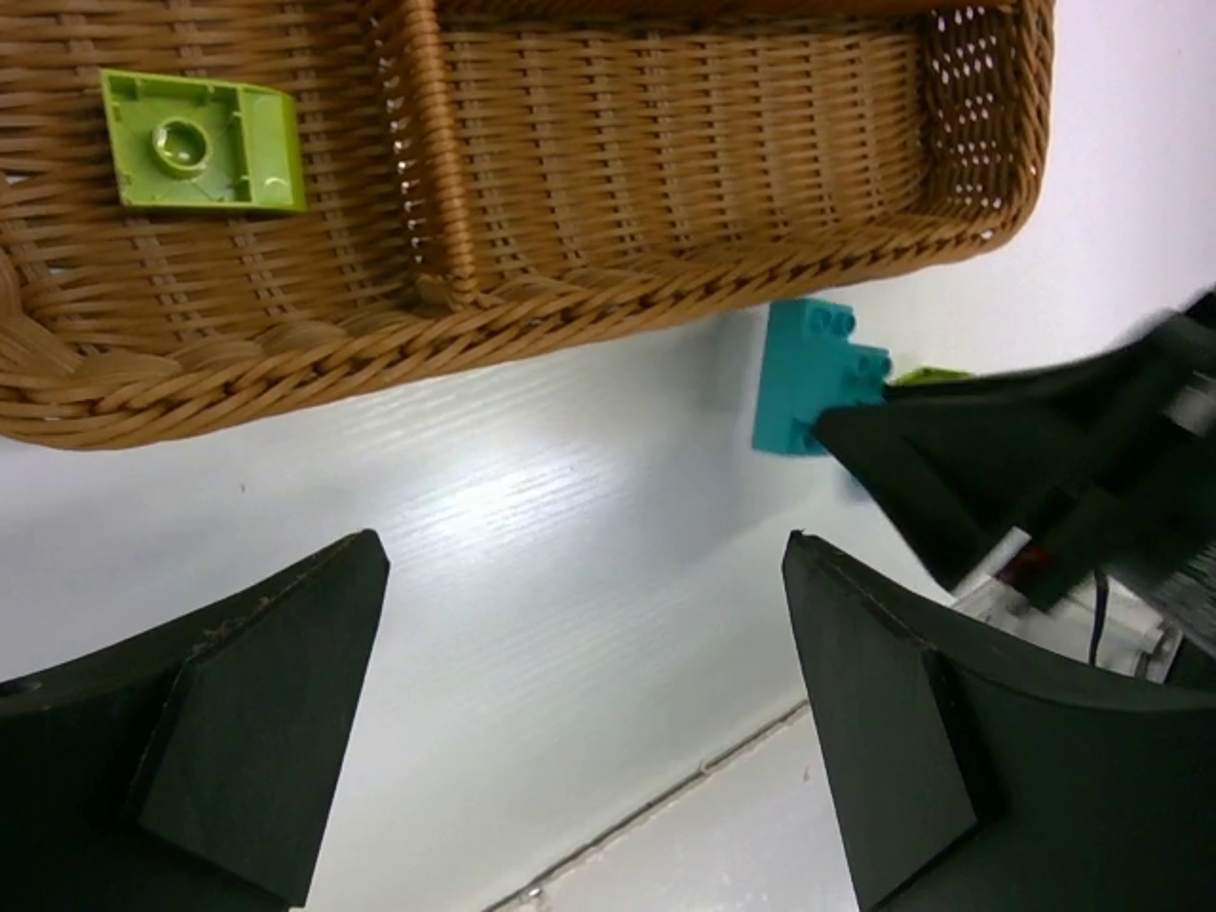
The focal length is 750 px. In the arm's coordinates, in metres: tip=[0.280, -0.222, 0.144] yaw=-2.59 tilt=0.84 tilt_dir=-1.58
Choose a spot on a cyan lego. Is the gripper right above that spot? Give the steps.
Cyan lego: pixel (812, 371)
Where the gripper would land: (395, 448)
Offset right in the image ≈ 0.150 m
Offset up in the image ≈ 0.023 m
Image right, in the arm's axes = (cos(yaw), sin(yaw)) = (cos(-2.59), sin(-2.59)) = (-0.852, -0.524)
Image up, in the arm's axes = (-sin(yaw), cos(yaw)) = (0.524, -0.852)
Move = offset right × image right + offset up × image up = 0.150 × (-0.852, -0.524) + 0.023 × (0.524, -0.852) = (-0.116, -0.098) m
Target = tip + move = (0.280, -0.222) + (-0.116, -0.098) = (0.164, -0.320) m
Distance to move = √((-0.116)² + (-0.098)²) = 0.152 m
Lined up (within 0.02 m)? 0.152 ≥ 0.02, so no
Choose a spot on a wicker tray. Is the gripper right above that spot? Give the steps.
Wicker tray: pixel (529, 189)
Where the gripper would land: (395, 448)
Offset right in the image ≈ 0.051 m
Offset up in the image ≈ 0.090 m
Image right, in the arm's axes = (cos(yaw), sin(yaw)) = (cos(-2.59), sin(-2.59)) = (-0.852, -0.524)
Image up, in the arm's axes = (-sin(yaw), cos(yaw)) = (0.524, -0.852)
Move = offset right × image right + offset up × image up = 0.051 × (-0.852, -0.524) + 0.090 × (0.524, -0.852) = (0.004, -0.103) m
Target = tip + move = (0.280, -0.222) + (0.004, -0.103) = (0.284, -0.325) m
Distance to move = √(0.004² + (-0.103)²) = 0.103 m
Lined up (within 0.02 m)? 0.103 ≥ 0.02, so no
